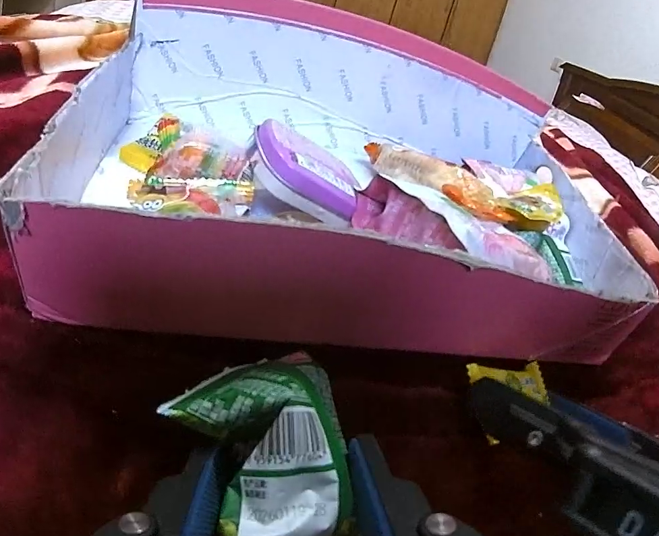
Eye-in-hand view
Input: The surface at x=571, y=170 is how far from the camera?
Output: ~588 mm
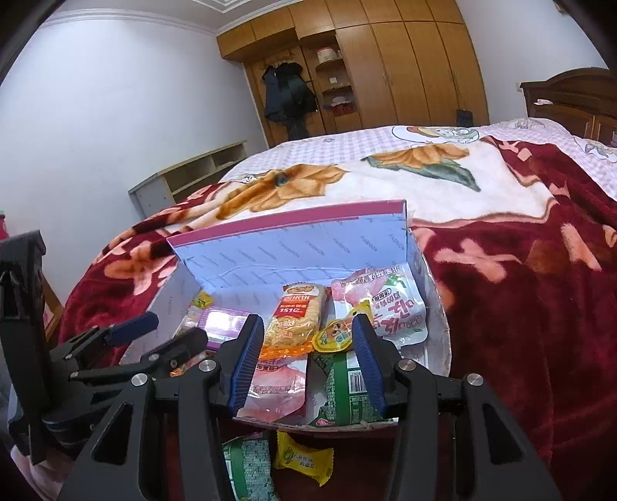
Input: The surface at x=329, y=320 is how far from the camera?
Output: ~185 mm
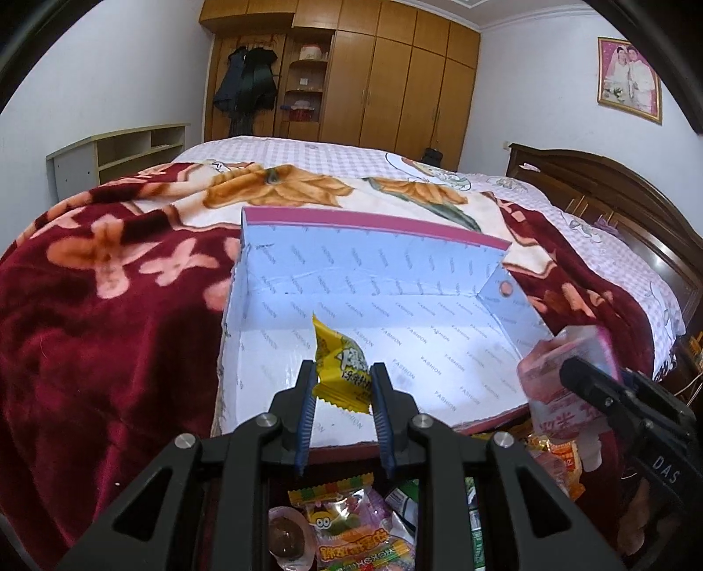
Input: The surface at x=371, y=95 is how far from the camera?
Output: ~2120 mm
